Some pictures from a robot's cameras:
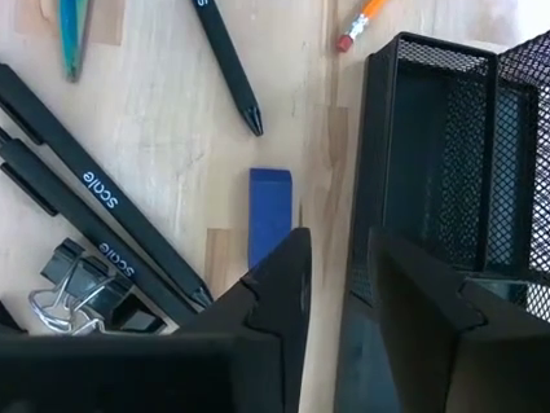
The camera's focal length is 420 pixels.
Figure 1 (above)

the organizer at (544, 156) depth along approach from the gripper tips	11 centimetres
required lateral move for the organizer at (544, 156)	Right
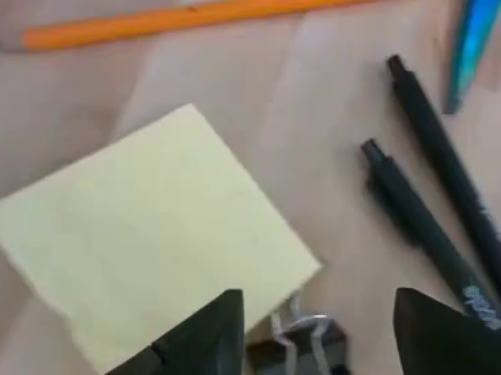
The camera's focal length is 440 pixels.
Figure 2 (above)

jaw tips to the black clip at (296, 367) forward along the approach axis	2 centimetres
